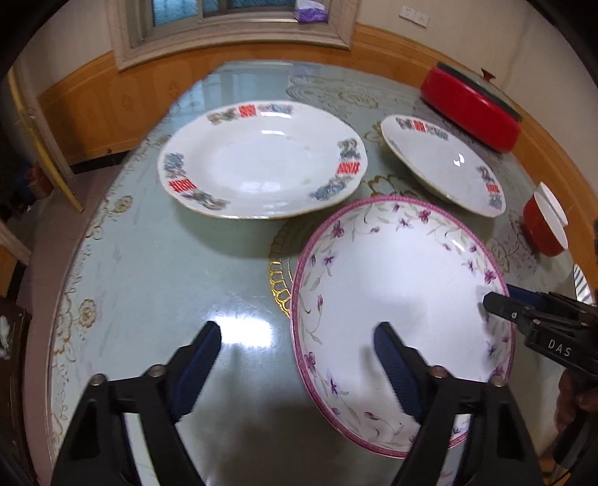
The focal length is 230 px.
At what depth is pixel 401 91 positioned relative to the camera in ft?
1.478

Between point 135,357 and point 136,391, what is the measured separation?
0.333 ft

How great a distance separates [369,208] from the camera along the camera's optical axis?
0.173 m

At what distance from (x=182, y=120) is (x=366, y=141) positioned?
273mm

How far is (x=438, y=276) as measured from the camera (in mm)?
169

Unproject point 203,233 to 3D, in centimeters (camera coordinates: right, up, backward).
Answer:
(-7.7, 2.3, -17.8)

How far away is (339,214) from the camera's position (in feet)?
0.522

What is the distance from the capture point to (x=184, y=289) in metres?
0.155

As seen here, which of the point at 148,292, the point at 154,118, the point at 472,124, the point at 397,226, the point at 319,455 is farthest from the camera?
the point at 154,118

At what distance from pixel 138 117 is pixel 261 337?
1682 millimetres

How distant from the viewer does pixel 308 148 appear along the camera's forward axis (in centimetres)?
22.3

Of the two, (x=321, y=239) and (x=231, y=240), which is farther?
(x=231, y=240)

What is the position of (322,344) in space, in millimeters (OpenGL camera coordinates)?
(15, -51, -134)

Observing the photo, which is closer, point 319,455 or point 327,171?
point 319,455

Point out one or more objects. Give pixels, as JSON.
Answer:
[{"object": "bowl", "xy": [543, 229]}]

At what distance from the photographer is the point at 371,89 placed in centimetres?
40.4

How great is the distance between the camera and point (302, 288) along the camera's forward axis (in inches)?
5.37

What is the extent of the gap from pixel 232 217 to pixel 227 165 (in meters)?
0.094
